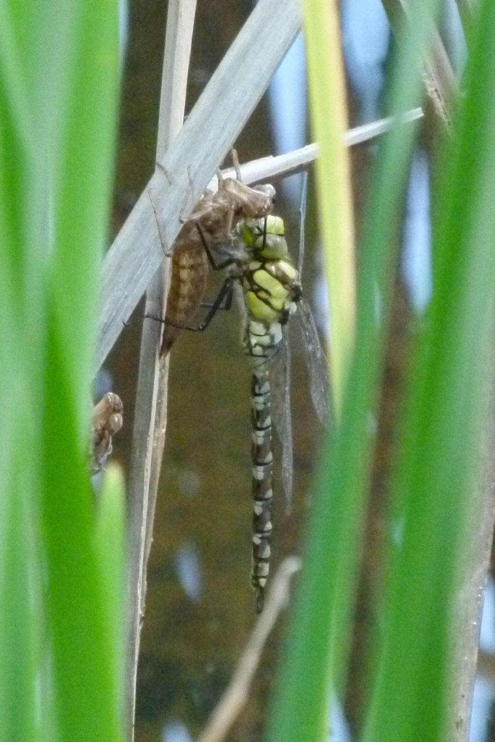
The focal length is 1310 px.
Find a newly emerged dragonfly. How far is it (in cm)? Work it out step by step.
Pixel: (263, 346)
Opposite edges: (242, 185), (260, 607)
Apparent size = sqrt((260 - 242)^2 + (607 - 185)^2) = 422 px
Physical size ≈ 7.3 cm
Distance = focal length * physical size / apparent size = 1310 * 7.3 / 422 = 22.7 cm
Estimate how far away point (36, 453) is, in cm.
10.2
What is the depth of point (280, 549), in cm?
30.7
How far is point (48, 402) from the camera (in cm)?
10.2
